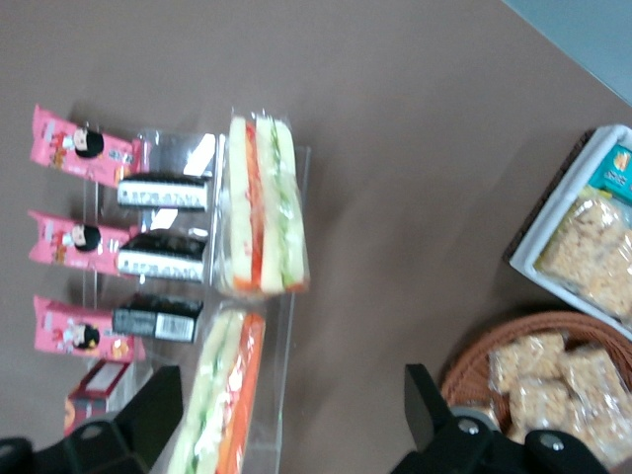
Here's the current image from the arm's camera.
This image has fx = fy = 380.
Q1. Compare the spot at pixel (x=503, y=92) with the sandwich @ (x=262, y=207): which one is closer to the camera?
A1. It looks like the sandwich @ (x=262, y=207) is nearer.

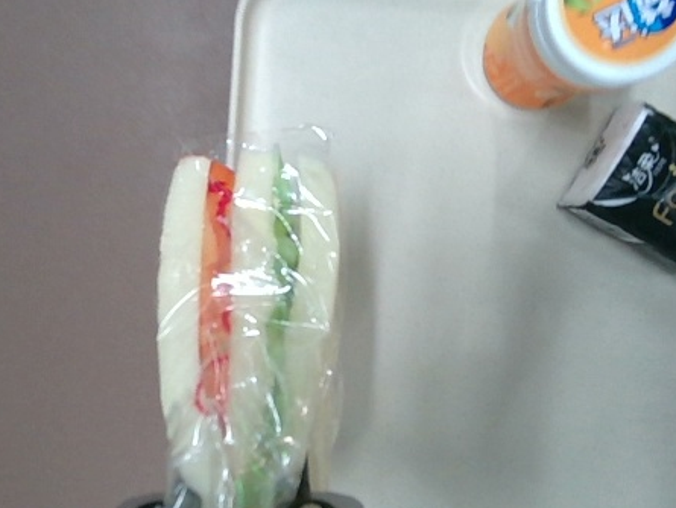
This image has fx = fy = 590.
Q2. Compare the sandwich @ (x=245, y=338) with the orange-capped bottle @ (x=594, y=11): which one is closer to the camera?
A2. It looks like the sandwich is nearer.

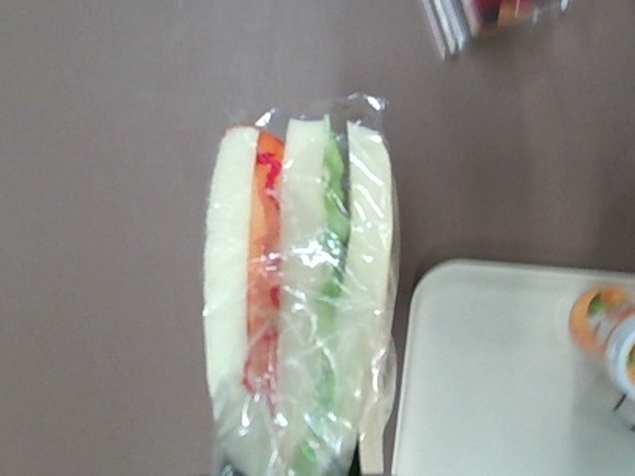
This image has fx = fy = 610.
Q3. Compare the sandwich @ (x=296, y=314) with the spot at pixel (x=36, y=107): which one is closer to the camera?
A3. It looks like the sandwich @ (x=296, y=314) is nearer.

